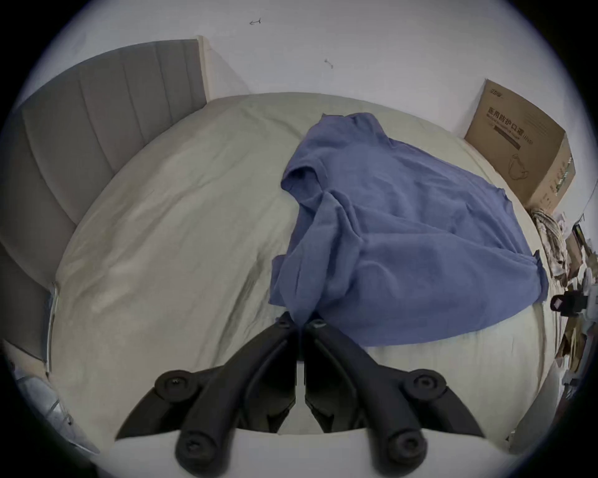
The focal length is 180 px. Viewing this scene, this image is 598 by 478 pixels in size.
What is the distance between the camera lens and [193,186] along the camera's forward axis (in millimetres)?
206

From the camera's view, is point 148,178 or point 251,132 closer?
point 148,178

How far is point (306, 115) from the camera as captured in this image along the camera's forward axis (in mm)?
387

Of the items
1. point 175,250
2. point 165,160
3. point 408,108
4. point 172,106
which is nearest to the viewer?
point 175,250

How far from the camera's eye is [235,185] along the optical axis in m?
0.206

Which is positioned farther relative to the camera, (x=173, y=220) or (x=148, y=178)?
(x=148, y=178)

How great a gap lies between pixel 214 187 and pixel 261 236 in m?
0.104

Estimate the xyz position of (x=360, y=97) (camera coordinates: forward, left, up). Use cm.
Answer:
(64.4, -29.7, 69.1)

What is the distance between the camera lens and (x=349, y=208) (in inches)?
6.41

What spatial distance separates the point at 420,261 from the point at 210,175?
27.4 cm

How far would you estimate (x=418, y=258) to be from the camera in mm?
136

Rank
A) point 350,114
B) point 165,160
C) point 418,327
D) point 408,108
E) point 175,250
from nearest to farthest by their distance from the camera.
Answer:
point 418,327 → point 175,250 → point 165,160 → point 350,114 → point 408,108

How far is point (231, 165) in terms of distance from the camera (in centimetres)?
23.5

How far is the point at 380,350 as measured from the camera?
11.5 centimetres

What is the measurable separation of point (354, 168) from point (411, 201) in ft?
0.294

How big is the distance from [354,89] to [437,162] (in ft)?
2.111

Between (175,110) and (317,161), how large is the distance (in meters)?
0.630

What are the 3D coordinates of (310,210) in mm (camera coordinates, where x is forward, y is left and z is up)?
(180, -12, 30)

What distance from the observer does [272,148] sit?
26.5cm

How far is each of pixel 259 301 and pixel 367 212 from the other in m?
0.130

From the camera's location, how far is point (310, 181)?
0.650 ft

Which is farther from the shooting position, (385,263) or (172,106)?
(172,106)

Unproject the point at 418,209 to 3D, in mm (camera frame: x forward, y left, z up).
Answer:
(191, -152, 38)
